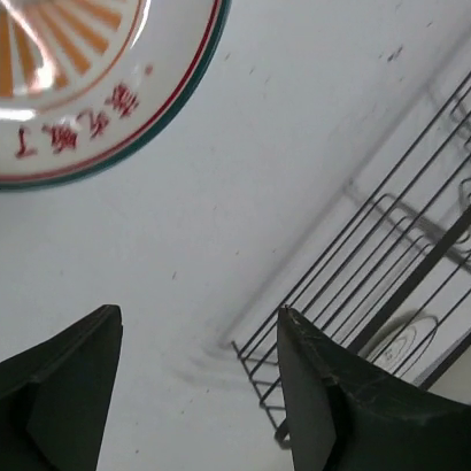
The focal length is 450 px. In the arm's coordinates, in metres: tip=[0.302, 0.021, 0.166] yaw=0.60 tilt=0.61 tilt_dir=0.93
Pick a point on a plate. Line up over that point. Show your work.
Plate: pixel (10, 86)
Where the gripper would land: (60, 156)
Error right in the image ≈ -0.014 m
Error up in the image ≈ 0.036 m
Image right, in the arm's axes = (cos(yaw), sin(yaw)) = (cos(0.60), sin(0.60)) = (0.825, 0.565)
Image up, in the arm's axes = (-sin(yaw), cos(yaw)) = (-0.565, 0.825)
Move = error right × image right + error up × image up = -0.014 × (0.825, 0.565) + 0.036 × (-0.565, 0.825) = (-0.032, 0.022) m
Goal = tip + move = (0.302, 0.021) + (-0.032, 0.022) = (0.270, 0.043) m
Length of the move = √((-0.032)² + 0.022²) = 0.039 m
Lined up before the move (within 0.02 m)? 0.039 ≥ 0.02, so no
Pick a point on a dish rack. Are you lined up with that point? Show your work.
Dish rack: pixel (426, 259)
Where the gripper would land: (60, 156)
Error right in the image ≈ 0.213 m
Error up in the image ≈ -0.095 m
Image right, in the arm's axes = (cos(yaw), sin(yaw)) = (cos(0.60), sin(0.60)) = (0.825, 0.565)
Image up, in the arm's axes = (-sin(yaw), cos(yaw)) = (-0.565, 0.825)
Move = error right × image right + error up × image up = 0.213 × (0.825, 0.565) + (-0.095) × (-0.565, 0.825) = (0.229, 0.042) m
Goal = tip + move = (0.302, 0.021) + (0.229, 0.042) = (0.531, 0.063) m
Length of the move = √(0.229² + 0.042²) = 0.233 m
Lined up (within 0.02 m)? 0.233 ≥ 0.02, so no
